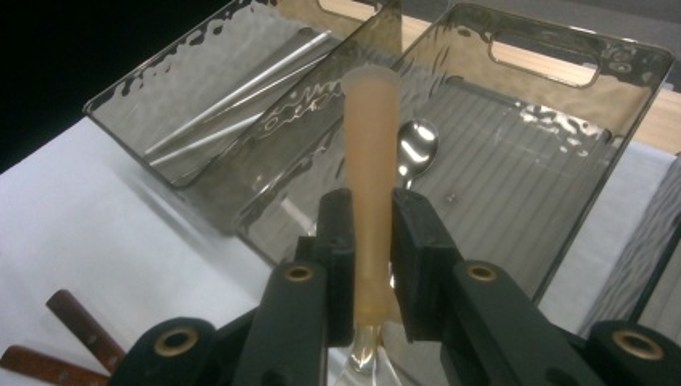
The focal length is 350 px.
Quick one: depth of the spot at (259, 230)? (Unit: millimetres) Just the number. 225
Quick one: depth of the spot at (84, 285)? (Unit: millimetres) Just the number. 286
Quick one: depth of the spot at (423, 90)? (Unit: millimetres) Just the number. 319
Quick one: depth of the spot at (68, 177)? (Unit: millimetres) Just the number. 357
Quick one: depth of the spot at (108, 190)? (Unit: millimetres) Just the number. 340
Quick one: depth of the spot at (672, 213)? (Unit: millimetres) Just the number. 184
